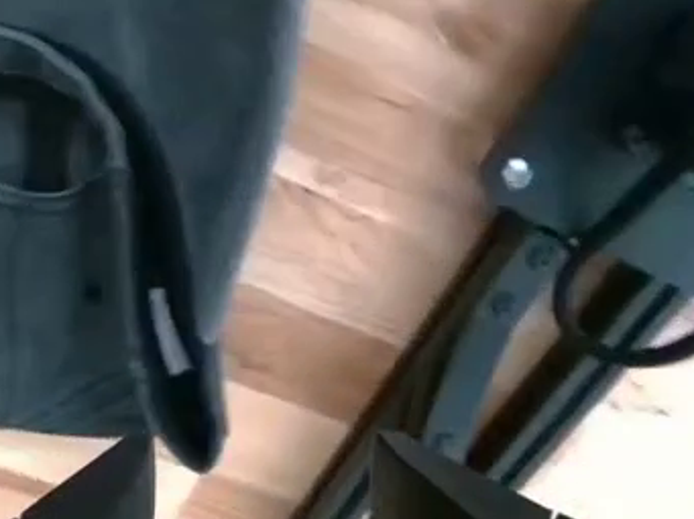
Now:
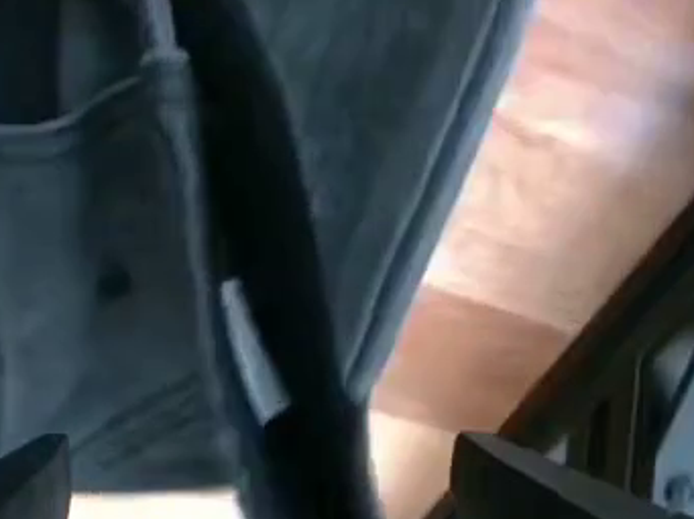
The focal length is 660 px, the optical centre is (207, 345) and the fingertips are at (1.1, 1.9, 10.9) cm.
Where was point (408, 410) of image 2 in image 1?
[296, 398]
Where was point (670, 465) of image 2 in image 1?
[439, 425]
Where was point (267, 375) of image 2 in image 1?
[179, 352]
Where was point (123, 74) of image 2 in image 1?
[96, 169]
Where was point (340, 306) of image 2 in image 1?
[200, 304]
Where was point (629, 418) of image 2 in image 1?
[421, 397]
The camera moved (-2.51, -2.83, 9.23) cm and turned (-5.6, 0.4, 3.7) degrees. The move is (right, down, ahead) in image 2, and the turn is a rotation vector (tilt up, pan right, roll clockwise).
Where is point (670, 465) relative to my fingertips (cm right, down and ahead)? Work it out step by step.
Same point in image 1: (439, 425)
Lens distortion: small
Corrected for the turn = (439, 425) rotated by (5.6, -0.4, -3.7) degrees = (435, 345)
Shift in x = 435 - 670 = -235 px
Pixels from centre = 435 - 207 = 228 px
Depth = (focal length · move right - pixels from centre · move ahead) / shift = (660 · (-2.51) - 228 · 9.23) / (-235) = (-1656.6 - 2104.44) / (-235) = -3761.04 / (-235) = 16.0 cm
Right of the camera ≈ 11.4 cm
Down from the camera ≈ 2.9 cm
From the fingertips = (right, down, depth) - fingertips = (11.4, 2.9, 16.0) - (1.1, 1.9, 10.9) = (10.3, 1.0, 5.1) cm
Between the fingers? no
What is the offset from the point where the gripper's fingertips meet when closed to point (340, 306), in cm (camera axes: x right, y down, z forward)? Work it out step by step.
Same point in image 1: (200, 304)
Lens distortion: small
Corrected for the turn = (200, 304) rotated by (5.6, -0.4, -3.7) degrees = (191, 239)
Shift in x = 191 - 340 = -149 px
Pixels from centre = 191 - 207 = -16 px
Depth = (focal length · move right - pixels from centre · move ahead) / shift = (660 · (-2.51) - (-16) · 9.23) / (-149) = (-1656.6 - (-147.68)) / (-149) = -1508.92 / (-149) = 10.1 cm
Right of the camera = (x - centre x) · depth / focal length = (340 - 207) · 10.1 / 660 = 2.0 cm
Down from the camera = (y - centre y) · depth / focal length = (306 - 345) · 10.1 / 660 = -0.6 cm
From the fingertips = (right, down, depth) - fingertips = (2.0, -0.6, 10.1) - (1.1, 1.9, 10.9) = (0.9, -2.5, -0.8) cm
Between the fingers? no
